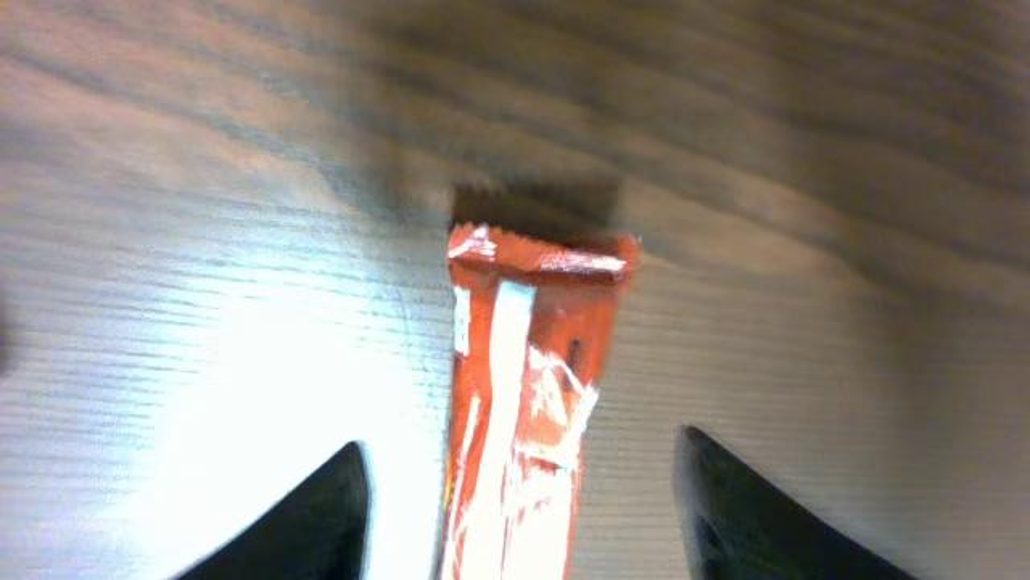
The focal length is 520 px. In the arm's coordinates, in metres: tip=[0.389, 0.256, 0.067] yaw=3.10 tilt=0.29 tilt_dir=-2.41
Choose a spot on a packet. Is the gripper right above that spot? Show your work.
Packet: pixel (538, 290)
Where the gripper would land: (471, 371)
Error right in the image ≈ 0.017 m
Error up in the image ≈ 0.024 m
Image right, in the arm's axes = (cos(yaw), sin(yaw)) = (cos(3.10), sin(3.10)) = (-0.999, 0.042)
Image up, in the arm's axes = (-sin(yaw), cos(yaw)) = (-0.042, -0.999)
Move = error right × image right + error up × image up = 0.017 × (-0.999, 0.042) + 0.024 × (-0.042, -0.999) = (-0.018, -0.023) m
Target = tip + move = (0.389, 0.256) + (-0.018, -0.023) = (0.371, 0.233) m
Distance to move = √((-0.018)² + (-0.023)²) = 0.029 m
Lined up (within 0.02 m)? 0.029 ≥ 0.02, so no
